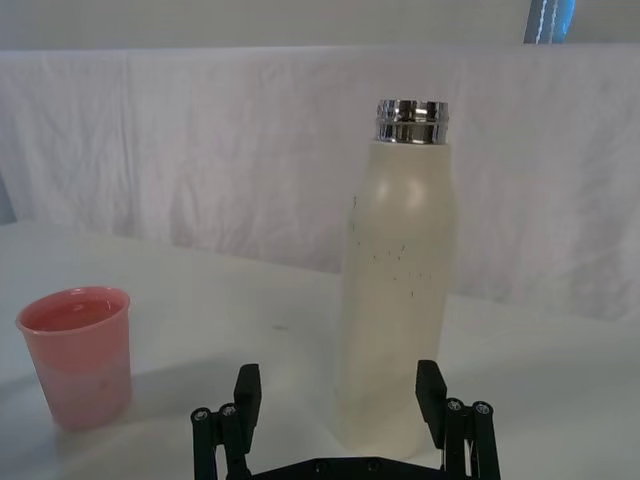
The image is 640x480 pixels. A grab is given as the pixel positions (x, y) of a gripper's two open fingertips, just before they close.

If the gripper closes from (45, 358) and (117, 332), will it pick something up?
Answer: No

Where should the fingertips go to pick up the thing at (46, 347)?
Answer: [[3, 364], [149, 327]]

